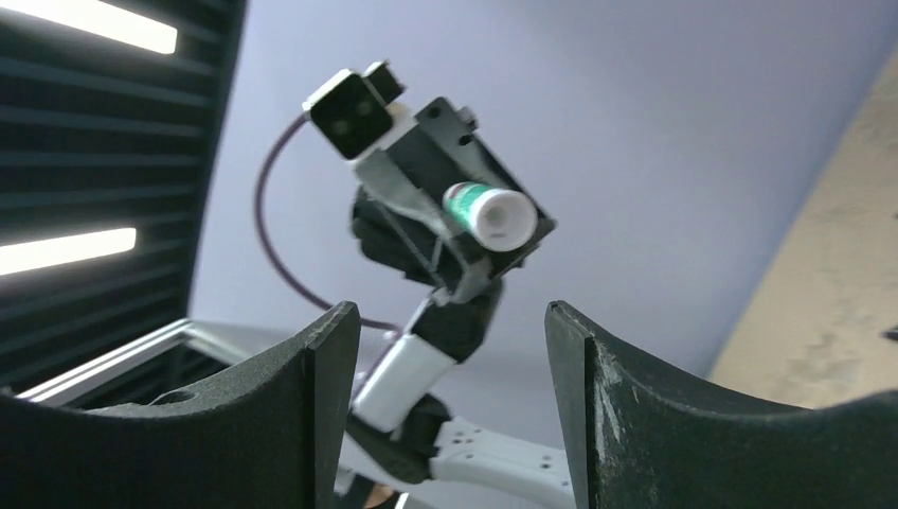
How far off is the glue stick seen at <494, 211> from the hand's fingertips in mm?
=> 44 mm
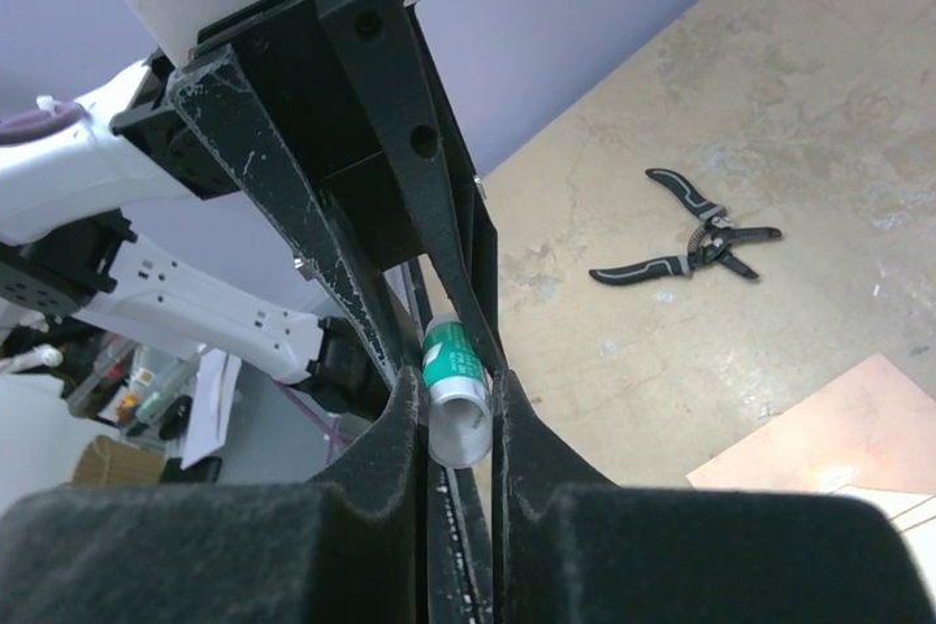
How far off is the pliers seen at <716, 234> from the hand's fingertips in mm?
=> 430 mm
